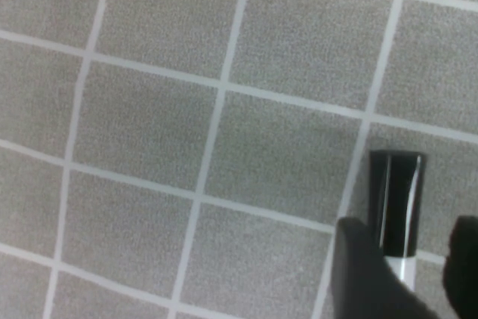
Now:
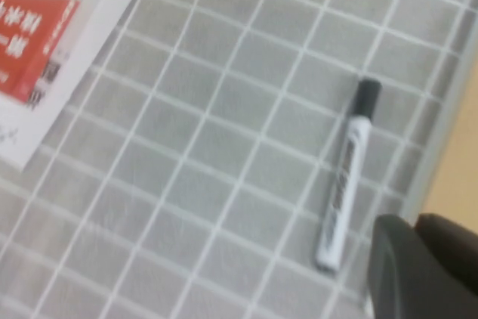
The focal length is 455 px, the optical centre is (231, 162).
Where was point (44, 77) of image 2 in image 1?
out of view
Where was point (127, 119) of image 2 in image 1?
out of view
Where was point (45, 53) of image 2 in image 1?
out of view
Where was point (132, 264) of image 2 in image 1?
out of view
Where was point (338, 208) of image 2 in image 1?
out of view
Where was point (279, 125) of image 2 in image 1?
[219, 259]
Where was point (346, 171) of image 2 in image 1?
out of view
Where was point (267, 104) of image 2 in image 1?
[185, 218]
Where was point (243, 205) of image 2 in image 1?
out of view
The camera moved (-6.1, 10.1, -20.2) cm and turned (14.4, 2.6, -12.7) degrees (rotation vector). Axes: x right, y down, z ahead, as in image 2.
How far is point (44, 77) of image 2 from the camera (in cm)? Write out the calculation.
In image 1: out of view, so can't triangulate
Depth ≈ 38.3 cm
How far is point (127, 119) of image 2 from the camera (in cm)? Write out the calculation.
In image 1: out of view, so can't triangulate
Depth ≈ 36.9 cm
